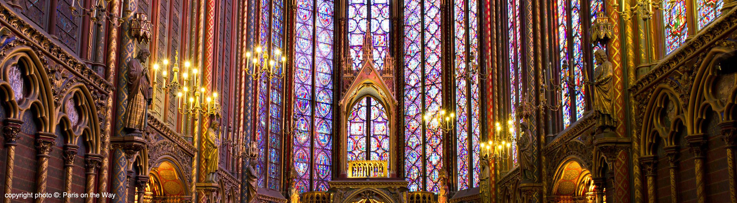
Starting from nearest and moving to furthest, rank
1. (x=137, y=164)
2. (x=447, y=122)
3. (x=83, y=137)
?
1. (x=83, y=137)
2. (x=137, y=164)
3. (x=447, y=122)

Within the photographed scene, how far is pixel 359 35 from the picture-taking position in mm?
35375

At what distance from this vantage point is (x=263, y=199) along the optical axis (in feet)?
94.4

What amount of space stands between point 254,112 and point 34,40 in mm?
17429

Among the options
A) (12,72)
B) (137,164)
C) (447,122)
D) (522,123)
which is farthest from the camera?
(447,122)

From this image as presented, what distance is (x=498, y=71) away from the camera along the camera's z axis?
26.7 metres

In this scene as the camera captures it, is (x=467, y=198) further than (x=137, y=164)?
Yes

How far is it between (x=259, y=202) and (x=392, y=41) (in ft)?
34.6

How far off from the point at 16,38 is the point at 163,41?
804cm

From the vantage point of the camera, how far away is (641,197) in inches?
566

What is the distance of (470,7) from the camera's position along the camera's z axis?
32.2 metres

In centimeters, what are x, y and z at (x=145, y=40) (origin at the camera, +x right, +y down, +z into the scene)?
(-394, -109, 1391)

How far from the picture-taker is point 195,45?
20.3m

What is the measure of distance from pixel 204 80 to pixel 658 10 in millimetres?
11542

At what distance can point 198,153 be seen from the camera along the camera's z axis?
20.1 metres

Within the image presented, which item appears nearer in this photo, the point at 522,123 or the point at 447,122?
the point at 522,123

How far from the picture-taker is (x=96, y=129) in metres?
12.7

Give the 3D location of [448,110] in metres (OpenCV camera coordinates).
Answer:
(3.34, 0.39, 33.09)

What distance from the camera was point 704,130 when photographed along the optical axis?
40.2ft

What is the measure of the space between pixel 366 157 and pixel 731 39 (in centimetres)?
2325

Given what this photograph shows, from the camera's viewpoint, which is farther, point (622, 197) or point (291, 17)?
point (291, 17)

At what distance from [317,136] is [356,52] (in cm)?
437

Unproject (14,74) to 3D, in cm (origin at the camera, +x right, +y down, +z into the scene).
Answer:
(-463, -35, 1033)
